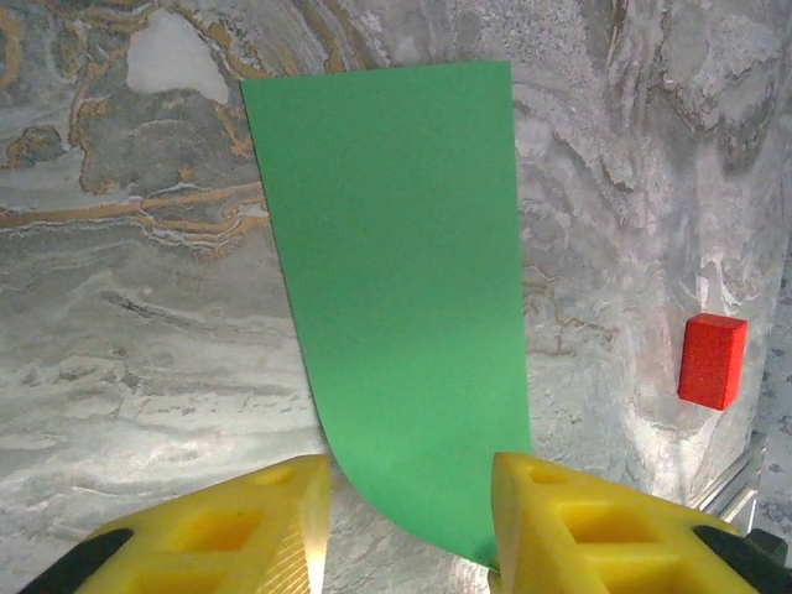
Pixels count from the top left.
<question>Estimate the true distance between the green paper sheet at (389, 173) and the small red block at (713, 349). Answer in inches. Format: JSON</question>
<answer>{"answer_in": 11.5}</answer>
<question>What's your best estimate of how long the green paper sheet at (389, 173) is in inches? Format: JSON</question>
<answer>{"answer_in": 6.4}</answer>
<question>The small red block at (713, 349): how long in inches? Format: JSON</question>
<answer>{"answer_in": 2.5}</answer>
